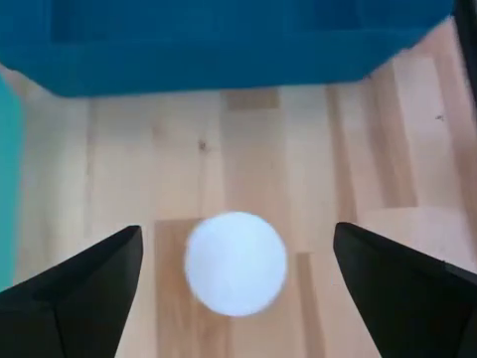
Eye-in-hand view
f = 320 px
1. How much do the fingers need to go left or right to get in line with the dark teal bin at (94, 48)?
2.7 inches left, more or less.
2. How far is the dark teal bin at (94, 48) in front of your fingers, counting only the direction they point?
The dark teal bin at (94, 48): 3.3 inches.
3. up/down in my cam frame to face the dark teal bin at (94, 48)
Up in the wrist-cam view.
